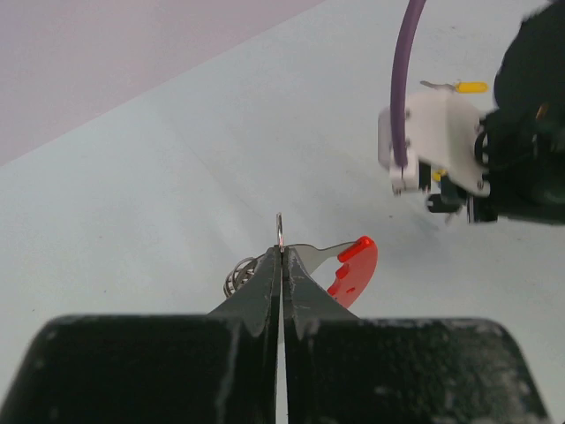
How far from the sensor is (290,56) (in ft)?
1.997

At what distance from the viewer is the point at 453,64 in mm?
551

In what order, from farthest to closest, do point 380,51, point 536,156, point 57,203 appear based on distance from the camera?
point 380,51 → point 57,203 → point 536,156

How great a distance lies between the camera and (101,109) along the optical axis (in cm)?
58.3

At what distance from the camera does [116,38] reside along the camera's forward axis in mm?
522

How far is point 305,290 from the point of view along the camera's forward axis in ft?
0.321

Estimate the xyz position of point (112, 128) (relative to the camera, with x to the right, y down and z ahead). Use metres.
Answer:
(-0.286, -0.142, 0.567)

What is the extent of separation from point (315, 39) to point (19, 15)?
1.451ft

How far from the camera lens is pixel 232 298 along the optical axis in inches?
3.62

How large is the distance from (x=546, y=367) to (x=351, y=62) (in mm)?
497

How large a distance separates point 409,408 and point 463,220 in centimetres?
43.4

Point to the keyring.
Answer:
(353,269)

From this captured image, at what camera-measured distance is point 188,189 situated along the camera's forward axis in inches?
18.99

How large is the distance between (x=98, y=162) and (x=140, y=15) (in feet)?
0.762

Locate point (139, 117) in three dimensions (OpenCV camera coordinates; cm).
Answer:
(-24.5, -16.3, 57.3)

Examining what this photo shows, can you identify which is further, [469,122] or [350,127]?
[350,127]

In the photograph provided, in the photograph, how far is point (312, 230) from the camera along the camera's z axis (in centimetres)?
42.8

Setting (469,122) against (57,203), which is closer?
(469,122)
